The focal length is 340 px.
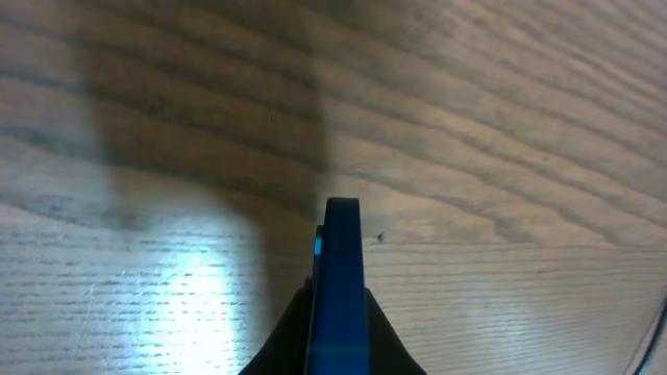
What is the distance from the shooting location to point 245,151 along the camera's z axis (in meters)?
0.11

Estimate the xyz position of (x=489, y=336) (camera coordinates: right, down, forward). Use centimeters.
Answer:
(8.5, 8.3, 18.7)

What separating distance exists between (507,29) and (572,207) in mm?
106

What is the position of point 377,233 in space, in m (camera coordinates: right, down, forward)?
(0.017, 0.019, 0.137)

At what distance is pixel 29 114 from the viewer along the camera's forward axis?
0.09 meters

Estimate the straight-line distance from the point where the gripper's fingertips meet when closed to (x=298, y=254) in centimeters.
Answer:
3.5

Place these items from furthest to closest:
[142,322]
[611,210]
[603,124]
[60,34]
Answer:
[611,210], [603,124], [142,322], [60,34]

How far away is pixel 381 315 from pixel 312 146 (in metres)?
0.06

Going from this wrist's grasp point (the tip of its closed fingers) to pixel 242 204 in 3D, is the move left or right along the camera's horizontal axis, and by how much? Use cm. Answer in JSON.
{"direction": "left", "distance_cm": 3.0}

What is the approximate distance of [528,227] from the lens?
171 millimetres

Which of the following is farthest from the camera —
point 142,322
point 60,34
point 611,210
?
point 611,210

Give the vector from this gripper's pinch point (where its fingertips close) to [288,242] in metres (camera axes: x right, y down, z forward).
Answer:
(-0.016, -0.014, 0.028)

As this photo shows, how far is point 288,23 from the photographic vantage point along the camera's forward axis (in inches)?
3.99

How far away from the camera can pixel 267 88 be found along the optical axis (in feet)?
0.34

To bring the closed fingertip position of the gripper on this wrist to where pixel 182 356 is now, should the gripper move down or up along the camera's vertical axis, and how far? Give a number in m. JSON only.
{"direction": "down", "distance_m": 0.027}

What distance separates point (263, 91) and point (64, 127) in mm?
54

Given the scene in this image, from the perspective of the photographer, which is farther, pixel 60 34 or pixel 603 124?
pixel 603 124

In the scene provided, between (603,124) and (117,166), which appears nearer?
(117,166)

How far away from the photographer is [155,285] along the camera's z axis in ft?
0.36

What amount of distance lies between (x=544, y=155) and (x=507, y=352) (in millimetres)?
119

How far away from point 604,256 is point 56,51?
277 mm

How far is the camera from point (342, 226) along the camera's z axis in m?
0.07

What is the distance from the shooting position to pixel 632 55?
16.1 cm

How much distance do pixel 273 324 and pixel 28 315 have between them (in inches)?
2.97

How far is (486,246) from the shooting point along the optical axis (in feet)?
0.54

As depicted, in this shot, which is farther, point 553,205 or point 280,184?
point 553,205

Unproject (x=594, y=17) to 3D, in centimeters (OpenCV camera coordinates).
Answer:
(11.2, -7.4, 14.5)
